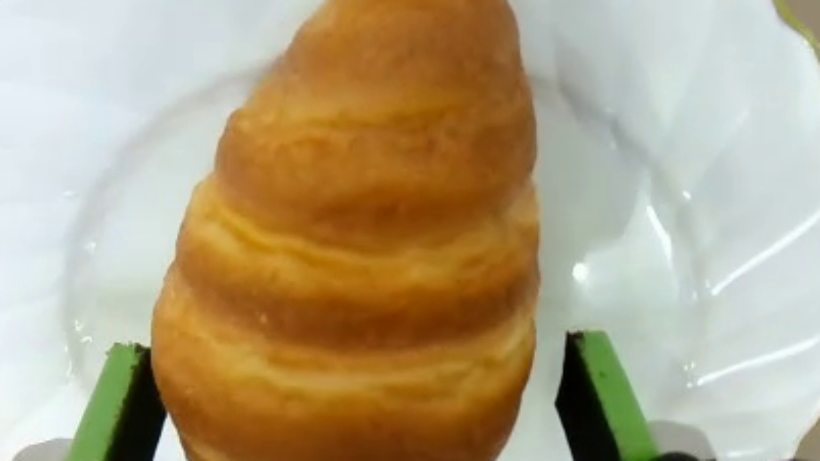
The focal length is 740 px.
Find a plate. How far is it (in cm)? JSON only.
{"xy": [702, 186], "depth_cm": 13.1}
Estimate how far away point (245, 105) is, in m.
0.120
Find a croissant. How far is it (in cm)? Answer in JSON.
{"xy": [349, 298], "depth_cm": 10.6}
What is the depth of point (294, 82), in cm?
11.0
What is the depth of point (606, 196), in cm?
13.6
